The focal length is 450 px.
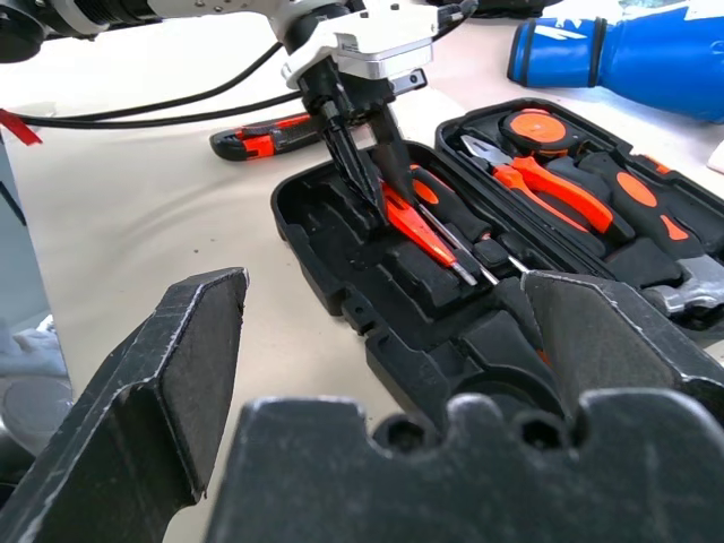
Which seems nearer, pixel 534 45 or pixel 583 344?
pixel 583 344

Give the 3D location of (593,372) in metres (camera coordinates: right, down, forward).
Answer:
(0.039, 0.017, 0.074)

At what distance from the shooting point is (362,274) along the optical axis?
0.268 m

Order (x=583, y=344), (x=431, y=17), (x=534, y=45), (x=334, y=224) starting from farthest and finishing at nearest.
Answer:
(x=534, y=45), (x=334, y=224), (x=431, y=17), (x=583, y=344)

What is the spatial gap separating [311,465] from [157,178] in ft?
1.140

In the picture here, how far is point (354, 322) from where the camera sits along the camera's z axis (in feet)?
0.791

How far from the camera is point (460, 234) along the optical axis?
0.913 ft

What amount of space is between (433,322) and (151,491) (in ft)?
0.645

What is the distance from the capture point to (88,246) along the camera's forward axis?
298mm

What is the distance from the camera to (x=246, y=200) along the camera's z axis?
33.2 centimetres

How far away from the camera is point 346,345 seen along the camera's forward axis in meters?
0.250

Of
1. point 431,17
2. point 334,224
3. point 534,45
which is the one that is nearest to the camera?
point 431,17

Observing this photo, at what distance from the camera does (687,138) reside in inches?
14.59

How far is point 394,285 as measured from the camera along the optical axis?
26.2cm

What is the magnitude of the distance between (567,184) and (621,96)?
0.551 feet

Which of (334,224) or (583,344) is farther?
(334,224)

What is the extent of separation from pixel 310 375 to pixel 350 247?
85 millimetres

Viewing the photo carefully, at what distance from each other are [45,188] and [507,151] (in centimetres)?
35.0

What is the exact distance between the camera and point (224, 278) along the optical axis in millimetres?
88

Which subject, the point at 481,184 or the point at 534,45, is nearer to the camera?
the point at 481,184

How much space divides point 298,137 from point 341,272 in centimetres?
15.0

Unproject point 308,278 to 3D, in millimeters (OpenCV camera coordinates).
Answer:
(-29, 5, 274)

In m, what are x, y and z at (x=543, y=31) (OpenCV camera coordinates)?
(0.168, -0.215, 0.400)
